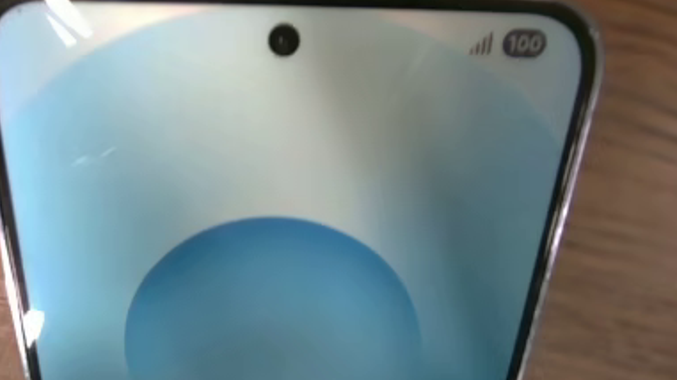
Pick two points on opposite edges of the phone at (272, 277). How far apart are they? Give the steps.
True span ≈ 7.4 cm
Edge pixels: (6, 277), (546, 277)
Apparent span = 546 - 6 = 540 px
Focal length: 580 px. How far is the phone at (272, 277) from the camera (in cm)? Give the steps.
Depth = focal length × true span / apparent span = 580 × 7.4 / 540 = 7.9 cm
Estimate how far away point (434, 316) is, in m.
0.081
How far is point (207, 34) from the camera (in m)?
0.066
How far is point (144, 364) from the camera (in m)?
0.082
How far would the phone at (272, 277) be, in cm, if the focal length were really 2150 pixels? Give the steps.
Depth = focal length × true span / apparent span = 2150 × 7.4 / 540 = 29.5 cm
